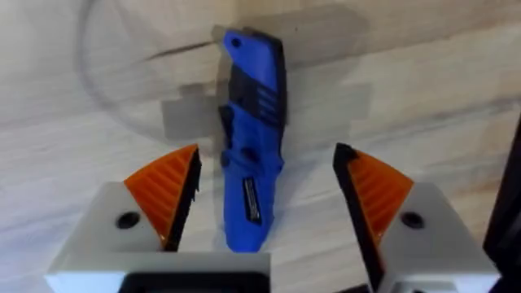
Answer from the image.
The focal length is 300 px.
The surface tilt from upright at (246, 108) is 71°.
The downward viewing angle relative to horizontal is 61°.
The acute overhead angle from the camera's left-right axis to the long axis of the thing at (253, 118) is 88°.
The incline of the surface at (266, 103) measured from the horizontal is 4°.
